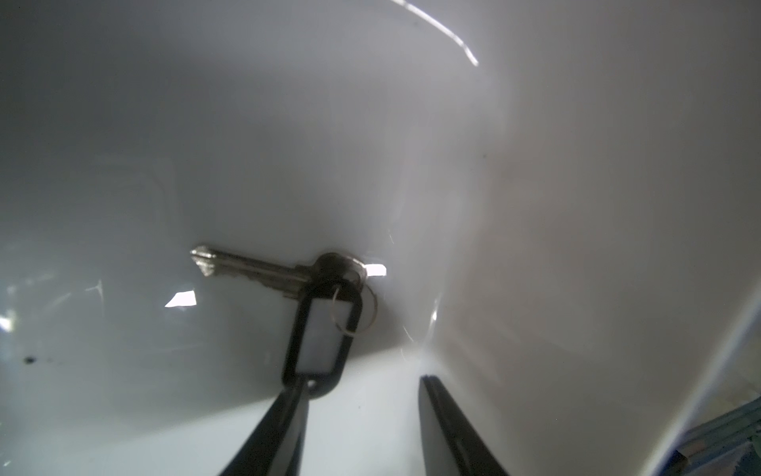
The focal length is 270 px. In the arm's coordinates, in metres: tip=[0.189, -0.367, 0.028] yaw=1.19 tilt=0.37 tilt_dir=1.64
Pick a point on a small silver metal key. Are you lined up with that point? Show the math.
Small silver metal key: at (334, 265)
Going straight down, the gripper lands at: (362, 364)
Offset right in the picture ≈ -0.010 m
Offset up in the picture ≈ 0.042 m
Picture right, in the arm's axes = (cos(yaw), sin(yaw)) = (cos(1.19), sin(1.19)) = (0.372, 0.928)
Picture up, in the arm's axes = (-sin(yaw), cos(yaw)) = (-0.928, 0.372)
Move = offset right × picture right + offset up × picture up = -0.010 × (0.372, 0.928) + 0.042 × (-0.928, 0.372) = (-0.043, 0.006) m
New position = tip + move = (0.189, -0.367) + (-0.043, 0.006) = (0.146, -0.361) m
Length of the move = √((-0.043)² + 0.006²) = 0.043 m
Lined up (within 0.02 m)? 0.043 ≥ 0.02, so no
